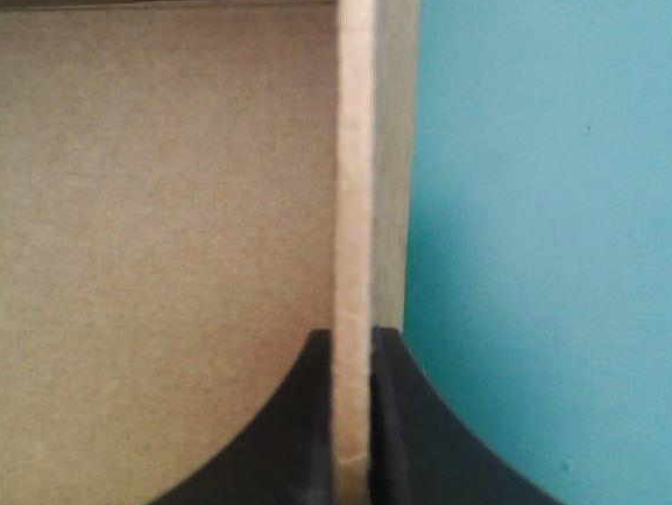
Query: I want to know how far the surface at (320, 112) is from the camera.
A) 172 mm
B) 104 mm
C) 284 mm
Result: A) 172 mm
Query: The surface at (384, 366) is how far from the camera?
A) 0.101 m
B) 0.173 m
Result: A) 0.101 m
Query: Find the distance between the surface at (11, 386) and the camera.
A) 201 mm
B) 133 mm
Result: A) 201 mm
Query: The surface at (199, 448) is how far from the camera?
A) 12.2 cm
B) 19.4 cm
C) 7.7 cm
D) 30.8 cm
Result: B) 19.4 cm
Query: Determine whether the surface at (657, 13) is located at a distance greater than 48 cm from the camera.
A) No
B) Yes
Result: A) No
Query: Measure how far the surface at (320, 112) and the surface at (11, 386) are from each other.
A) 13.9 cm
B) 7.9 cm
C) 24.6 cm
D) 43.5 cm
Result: A) 13.9 cm
